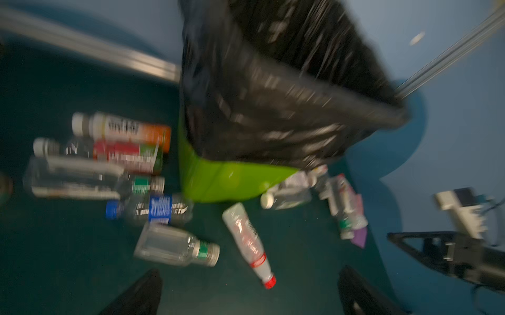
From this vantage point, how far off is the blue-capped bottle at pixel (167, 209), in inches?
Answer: Around 14.0 in.
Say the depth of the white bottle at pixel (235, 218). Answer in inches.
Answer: Around 16.1 in.
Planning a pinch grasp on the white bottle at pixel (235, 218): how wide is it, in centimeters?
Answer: Around 5.3 cm.
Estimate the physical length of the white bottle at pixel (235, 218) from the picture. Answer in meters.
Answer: Around 0.205 m.
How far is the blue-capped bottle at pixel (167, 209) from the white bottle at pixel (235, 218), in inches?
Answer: Around 5.8 in.
